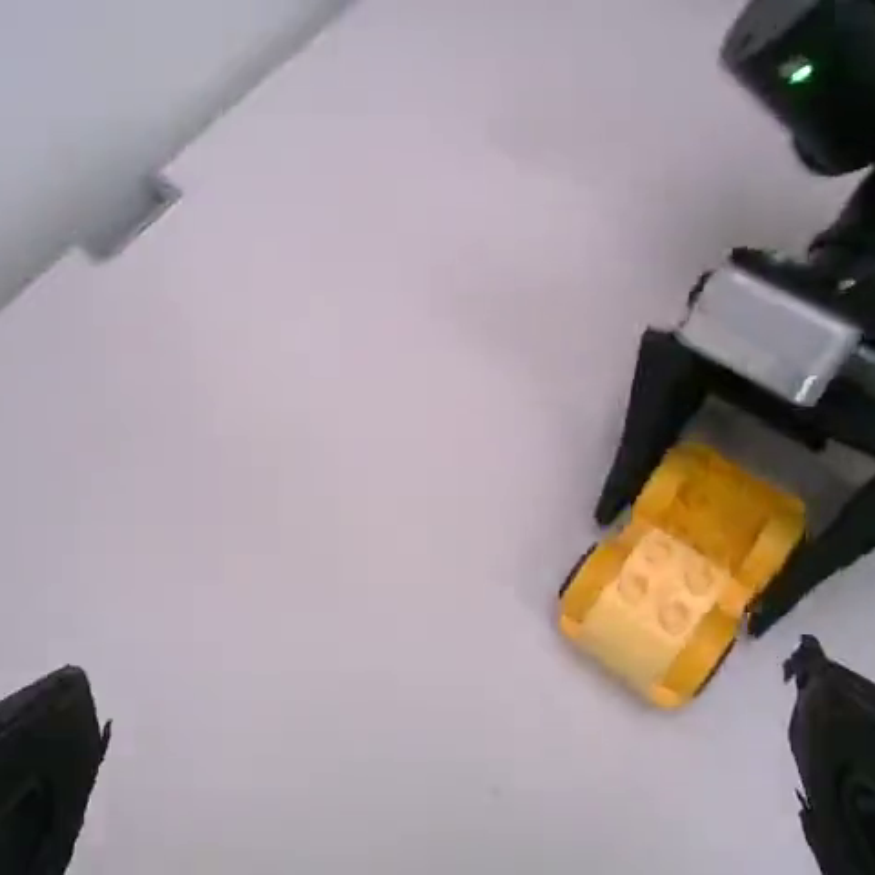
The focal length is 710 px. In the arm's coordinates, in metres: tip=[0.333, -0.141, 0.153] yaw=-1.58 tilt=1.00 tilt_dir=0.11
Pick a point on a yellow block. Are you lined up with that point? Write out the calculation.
Yellow block: at (655, 602)
Spot straight below the gripper: (546, 798)
Gap right in the picture ≈ 0.044 m
Gap up in the picture ≈ 0.057 m
Picture right, in the arm's axes = (cos(yaw), sin(yaw)) = (cos(-1.58), sin(-1.58)) = (-0.009, -1.000)
Picture up, in the arm's axes = (-sin(yaw), cos(yaw)) = (1.000, -0.009)
Move = gap right × picture right + gap up × picture up = 0.044 × (-0.009, -1.000) + 0.057 × (1.000, -0.009) = (0.057, -0.045) m
Target = tip + move = (0.333, -0.141) + (0.057, -0.045) = (0.390, -0.186) m
Distance to move = √(0.057² + (-0.045)²) = 0.073 m
Lined up (within 0.02 m)? 0.073 ≥ 0.02, so no
